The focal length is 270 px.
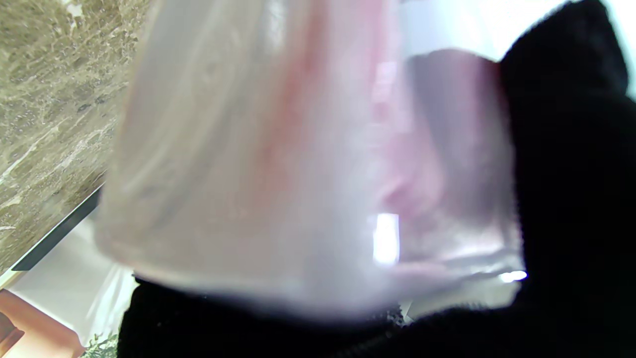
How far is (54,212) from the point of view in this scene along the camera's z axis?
0.351 m

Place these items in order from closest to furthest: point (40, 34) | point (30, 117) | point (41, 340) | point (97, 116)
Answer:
point (40, 34) < point (30, 117) < point (97, 116) < point (41, 340)

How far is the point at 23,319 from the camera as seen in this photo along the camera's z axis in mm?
411

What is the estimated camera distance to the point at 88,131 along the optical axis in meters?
0.276

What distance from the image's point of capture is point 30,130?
206 millimetres

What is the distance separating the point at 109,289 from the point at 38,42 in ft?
1.488

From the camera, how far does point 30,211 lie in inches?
11.70

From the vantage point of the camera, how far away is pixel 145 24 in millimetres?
222

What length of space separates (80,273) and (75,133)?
12.81 inches

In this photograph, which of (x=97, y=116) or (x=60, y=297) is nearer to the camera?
(x=97, y=116)

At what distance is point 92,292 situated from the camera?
0.456m

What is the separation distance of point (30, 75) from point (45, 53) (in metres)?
0.018

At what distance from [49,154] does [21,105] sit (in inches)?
3.44

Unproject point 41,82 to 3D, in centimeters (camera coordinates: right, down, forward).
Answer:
(-18.2, -6.5, 18.1)

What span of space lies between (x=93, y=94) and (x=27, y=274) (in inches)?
15.54

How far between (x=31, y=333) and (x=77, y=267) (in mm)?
109

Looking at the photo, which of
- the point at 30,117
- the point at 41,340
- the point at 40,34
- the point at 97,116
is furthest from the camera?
the point at 41,340

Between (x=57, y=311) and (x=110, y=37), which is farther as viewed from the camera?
(x=57, y=311)

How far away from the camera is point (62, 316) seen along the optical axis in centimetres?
43.4

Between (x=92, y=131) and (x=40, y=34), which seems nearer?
(x=40, y=34)

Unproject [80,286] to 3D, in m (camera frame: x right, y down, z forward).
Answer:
(-0.384, 0.182, 0.451)

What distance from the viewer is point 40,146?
0.758ft

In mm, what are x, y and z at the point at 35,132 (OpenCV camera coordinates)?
(-218, -36, 213)
